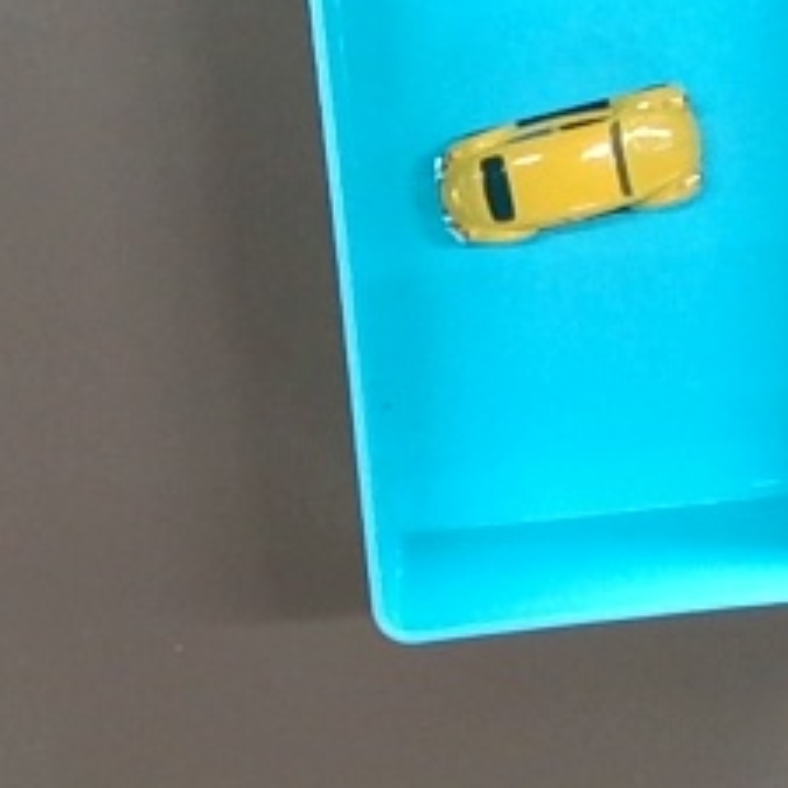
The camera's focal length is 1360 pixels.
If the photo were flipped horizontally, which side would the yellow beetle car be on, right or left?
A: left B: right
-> A: left
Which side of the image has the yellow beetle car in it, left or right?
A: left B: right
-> B: right
